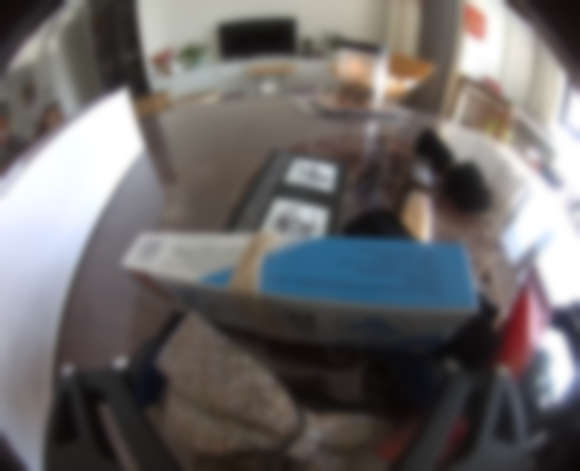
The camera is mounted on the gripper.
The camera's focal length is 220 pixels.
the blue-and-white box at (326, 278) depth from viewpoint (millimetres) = 66
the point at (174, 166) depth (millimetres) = 211
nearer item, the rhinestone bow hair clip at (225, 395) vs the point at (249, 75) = rhinestone bow hair clip at (225, 395)
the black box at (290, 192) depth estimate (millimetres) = 125
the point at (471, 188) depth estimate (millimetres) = 157
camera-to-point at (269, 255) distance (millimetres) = 77
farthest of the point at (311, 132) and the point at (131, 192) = point at (311, 132)
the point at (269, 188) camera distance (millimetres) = 127
